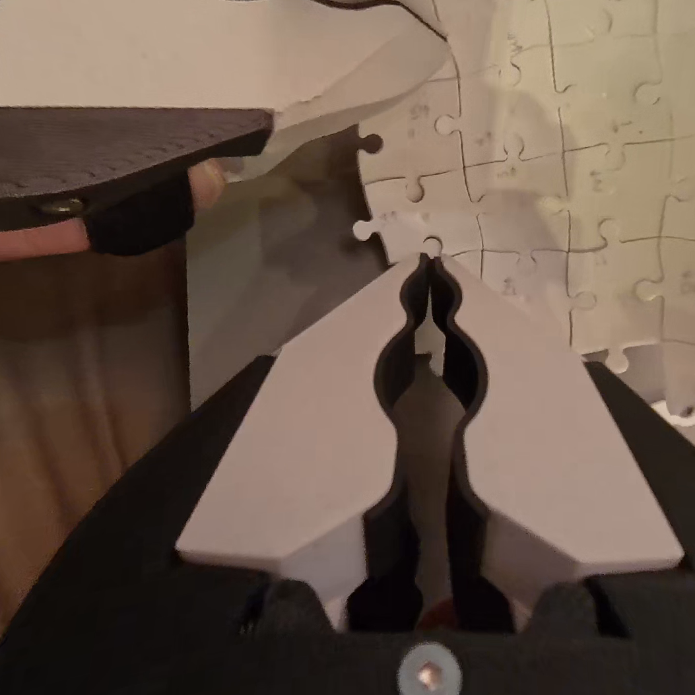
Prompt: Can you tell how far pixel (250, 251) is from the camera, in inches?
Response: 6.3 inches.

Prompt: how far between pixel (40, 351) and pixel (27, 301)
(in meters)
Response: 0.016 meters.

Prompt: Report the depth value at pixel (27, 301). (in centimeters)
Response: 17.6 centimeters.

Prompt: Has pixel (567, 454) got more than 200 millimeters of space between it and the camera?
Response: No.

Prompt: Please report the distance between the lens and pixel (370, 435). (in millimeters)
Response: 81 millimeters.

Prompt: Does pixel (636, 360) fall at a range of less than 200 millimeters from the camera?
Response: Yes.

